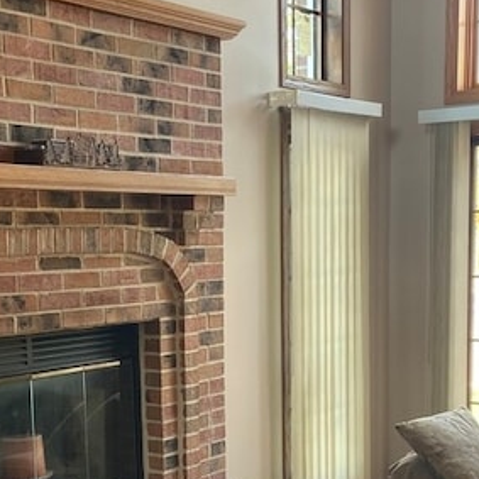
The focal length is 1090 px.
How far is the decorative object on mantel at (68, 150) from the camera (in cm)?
339.5
